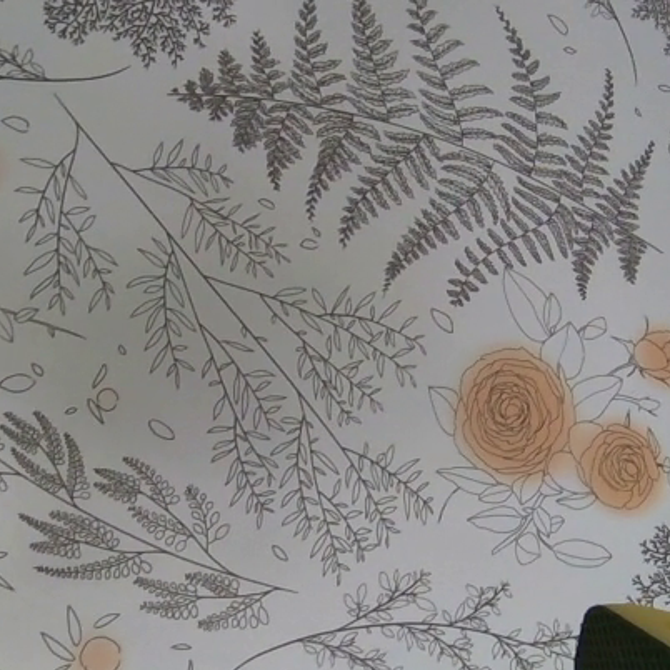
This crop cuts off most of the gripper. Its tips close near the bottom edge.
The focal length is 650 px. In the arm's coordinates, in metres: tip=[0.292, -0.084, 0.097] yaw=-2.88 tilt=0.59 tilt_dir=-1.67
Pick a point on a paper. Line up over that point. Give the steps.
Paper: pixel (252, 359)
Spot straight below the gripper: (184, 558)
Offset right in the picture ≈ 0.019 m
Offset up in the picture ≈ 0.054 m
Picture right, in the arm's axes = (cos(yaw), sin(yaw)) = (cos(-2.88), sin(-2.88)) = (-0.966, -0.259)
Picture up, in the arm's axes = (-sin(yaw), cos(yaw)) = (0.259, -0.966)
Move = offset right * picture right + offset up * picture up = 0.019 * (-0.966, -0.259) + 0.054 * (0.259, -0.966) = (-0.004, -0.057) m
Target = tip + move = (0.292, -0.084) + (-0.004, -0.057) = (0.288, -0.141) m
Length of the move = sqrt((-0.004)^2 + (-0.057)^2) = 0.057 m
Lined up before the move (within 0.02 m)? 0.057 >= 0.02, so no
